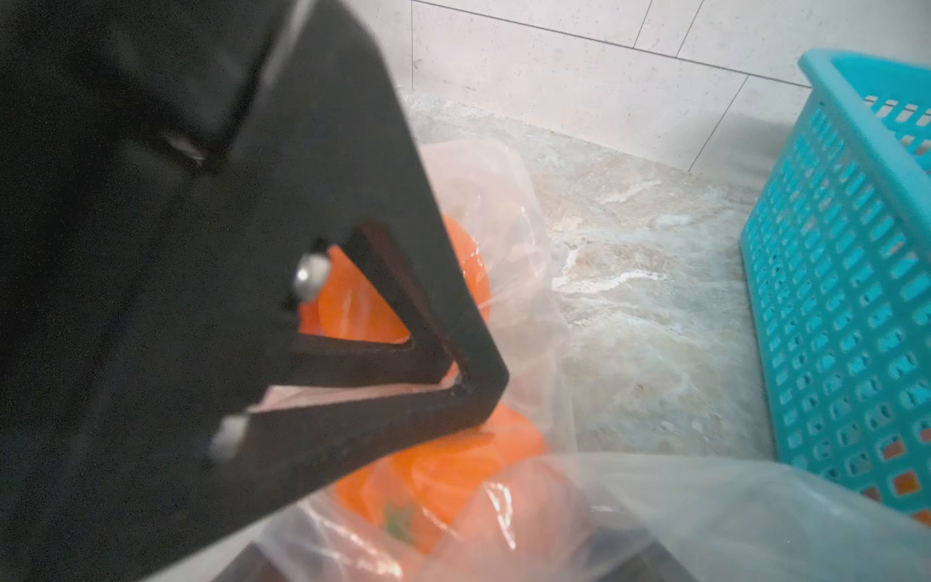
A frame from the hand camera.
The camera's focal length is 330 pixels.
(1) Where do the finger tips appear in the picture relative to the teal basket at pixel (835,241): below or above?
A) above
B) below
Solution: B
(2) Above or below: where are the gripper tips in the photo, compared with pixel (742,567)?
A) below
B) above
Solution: B
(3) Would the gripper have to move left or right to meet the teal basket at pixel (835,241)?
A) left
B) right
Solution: B
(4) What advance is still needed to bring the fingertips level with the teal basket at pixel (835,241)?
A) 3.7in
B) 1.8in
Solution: A
